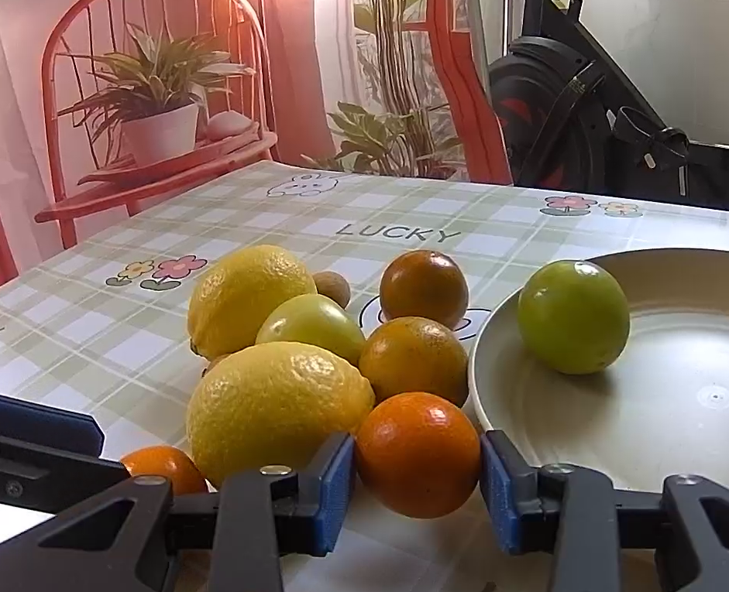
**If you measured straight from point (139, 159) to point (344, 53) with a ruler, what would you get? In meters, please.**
Approximately 0.445 meters

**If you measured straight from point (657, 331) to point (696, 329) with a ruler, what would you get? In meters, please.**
Approximately 0.020 meters

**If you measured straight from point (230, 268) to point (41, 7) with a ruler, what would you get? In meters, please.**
Approximately 0.787 meters

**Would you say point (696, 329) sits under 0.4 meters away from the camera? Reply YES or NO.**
YES

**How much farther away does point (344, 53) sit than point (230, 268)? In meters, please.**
Approximately 0.806 meters

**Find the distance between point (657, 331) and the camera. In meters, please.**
Approximately 0.243 meters

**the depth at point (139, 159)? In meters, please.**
Approximately 0.905 meters

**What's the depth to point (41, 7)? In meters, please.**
Approximately 0.726 meters

